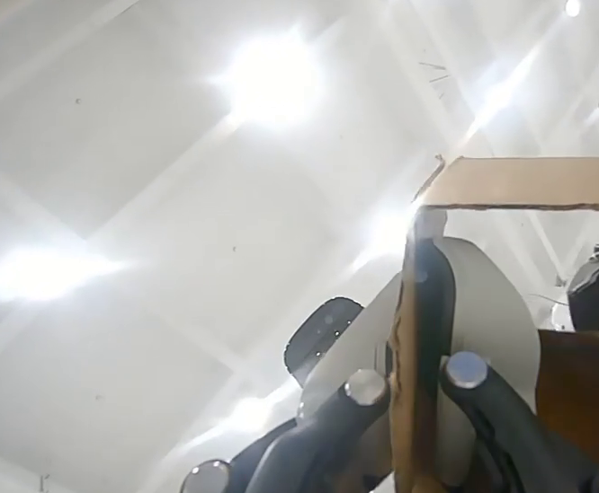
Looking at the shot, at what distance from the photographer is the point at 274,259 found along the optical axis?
364.1 centimetres

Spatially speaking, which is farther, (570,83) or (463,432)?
(570,83)

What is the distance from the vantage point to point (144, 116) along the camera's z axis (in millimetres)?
3487

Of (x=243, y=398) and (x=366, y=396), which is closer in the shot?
(x=366, y=396)

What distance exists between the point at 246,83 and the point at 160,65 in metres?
0.623

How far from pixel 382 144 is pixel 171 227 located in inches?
72.93

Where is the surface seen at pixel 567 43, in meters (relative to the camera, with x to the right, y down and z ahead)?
(2.850, -2.218, 4.093)

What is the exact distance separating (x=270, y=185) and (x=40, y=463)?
9.736 ft

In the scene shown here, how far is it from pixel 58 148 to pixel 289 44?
1885 mm

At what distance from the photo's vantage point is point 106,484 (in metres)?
3.769

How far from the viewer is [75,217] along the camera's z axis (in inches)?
140.09

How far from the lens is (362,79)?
3.634m

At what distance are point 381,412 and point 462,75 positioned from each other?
4441 millimetres

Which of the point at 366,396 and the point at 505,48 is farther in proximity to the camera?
the point at 505,48

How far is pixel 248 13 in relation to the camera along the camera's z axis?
11.438 ft

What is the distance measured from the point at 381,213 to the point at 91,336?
2511 mm

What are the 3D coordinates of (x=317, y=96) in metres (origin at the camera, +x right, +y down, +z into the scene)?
(0.199, -1.237, 3.574)

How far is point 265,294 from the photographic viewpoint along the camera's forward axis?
3.658 metres

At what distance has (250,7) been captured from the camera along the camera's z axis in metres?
3.484

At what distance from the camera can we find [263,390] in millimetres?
3725

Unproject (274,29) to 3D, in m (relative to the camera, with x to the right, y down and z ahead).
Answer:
(-0.152, -1.721, 3.519)
